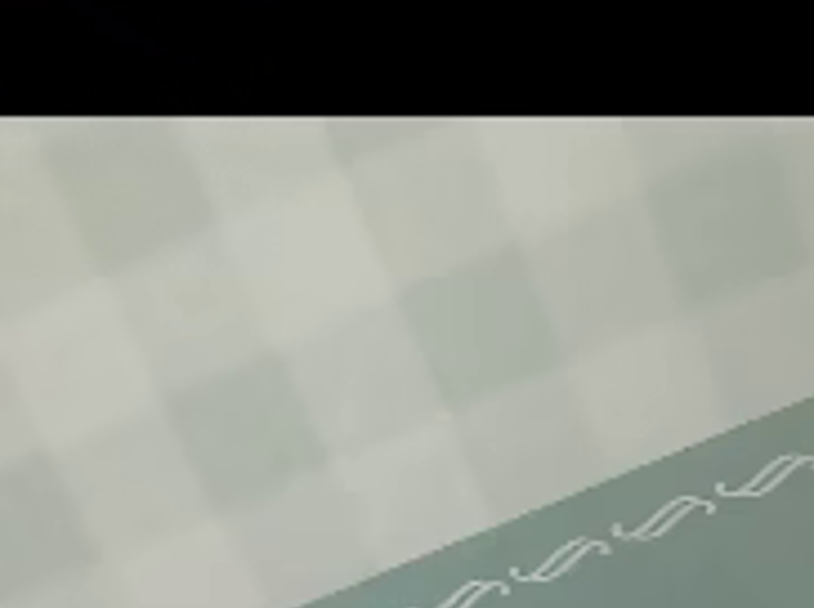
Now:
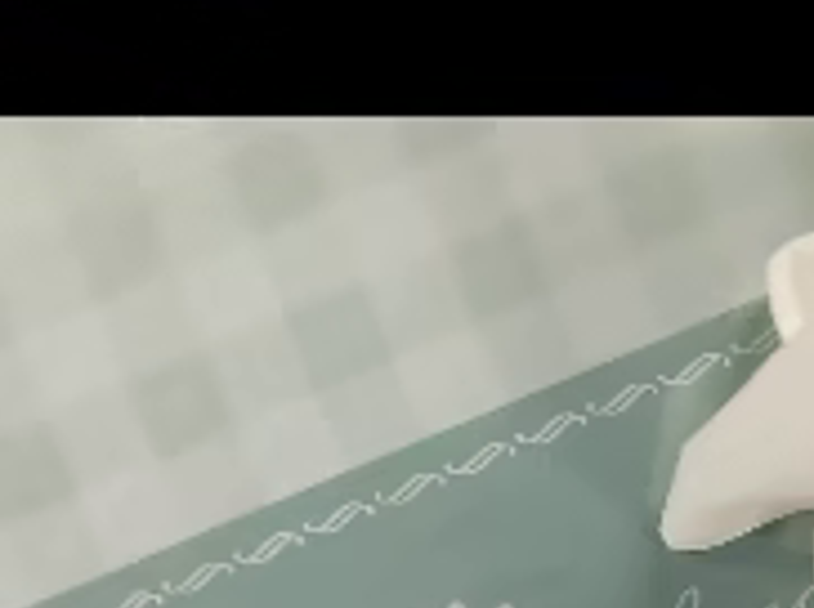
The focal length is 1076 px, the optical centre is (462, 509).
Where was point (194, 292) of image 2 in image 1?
[29, 364]
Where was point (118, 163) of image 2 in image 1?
out of view
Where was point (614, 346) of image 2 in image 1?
[653, 446]
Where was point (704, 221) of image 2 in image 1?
[797, 259]
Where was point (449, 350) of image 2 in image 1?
[413, 452]
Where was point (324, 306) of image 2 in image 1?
[226, 385]
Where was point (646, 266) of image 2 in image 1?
[706, 328]
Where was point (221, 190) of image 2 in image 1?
[56, 202]
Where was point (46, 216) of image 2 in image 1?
out of view
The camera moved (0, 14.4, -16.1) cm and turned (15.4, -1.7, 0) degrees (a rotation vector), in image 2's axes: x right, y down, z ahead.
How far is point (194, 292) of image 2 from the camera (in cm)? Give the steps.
Match in image 1: (29, 364)
Lens distortion: small
Without the rotation = (29, 364) rotated by (-15.4, 1.7, 0) degrees = (66, 655)
Parallax in y = 655 - 292 = 363 px
Pixels from centre = 655 - 509 = 146 px
Depth = (focal length × move down - pixels from centre × move ahead) / parallax = (1076 × 14.4 - 146 × (-16.1)) / 363 = (15494.4 - (-2350.6)) / 363 = 17845 / 363 = 49.2 cm
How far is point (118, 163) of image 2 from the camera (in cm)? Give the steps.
Match in image 1: out of view, so can't triangulate
Estimated depth ≈ 49.6 cm
